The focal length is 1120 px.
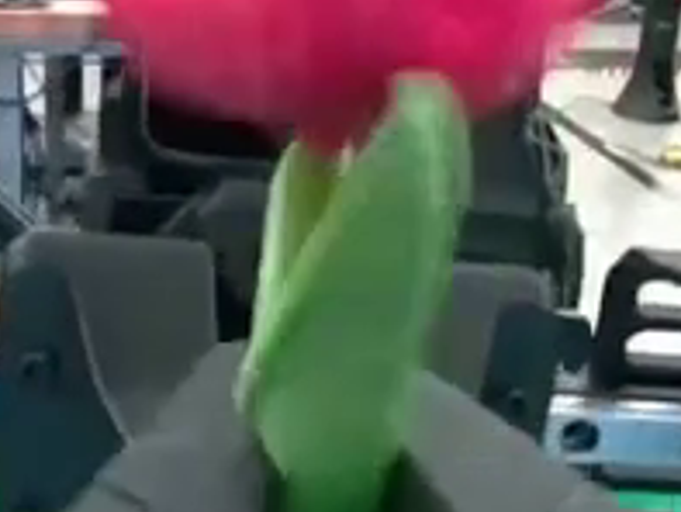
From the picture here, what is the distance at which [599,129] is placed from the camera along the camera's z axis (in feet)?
13.82

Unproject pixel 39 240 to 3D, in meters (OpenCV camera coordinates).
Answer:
(-0.041, -0.002, 0.147)

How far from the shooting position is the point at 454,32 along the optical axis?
0.269 ft

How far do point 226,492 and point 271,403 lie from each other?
11mm

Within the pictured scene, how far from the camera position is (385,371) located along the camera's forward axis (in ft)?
0.28

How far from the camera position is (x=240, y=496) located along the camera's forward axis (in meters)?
0.07

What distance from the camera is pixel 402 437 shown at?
0.09 metres

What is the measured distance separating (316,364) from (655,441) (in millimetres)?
110

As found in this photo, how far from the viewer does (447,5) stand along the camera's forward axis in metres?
0.08

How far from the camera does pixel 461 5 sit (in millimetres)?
82

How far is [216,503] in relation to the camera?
0.242 feet

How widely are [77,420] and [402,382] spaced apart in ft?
0.25

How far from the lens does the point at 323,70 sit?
0.265ft

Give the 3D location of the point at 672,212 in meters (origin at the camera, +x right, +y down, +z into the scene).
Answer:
(0.968, -0.134, 3.504)

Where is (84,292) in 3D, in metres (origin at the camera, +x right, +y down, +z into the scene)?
(-0.034, 0.005, 0.147)
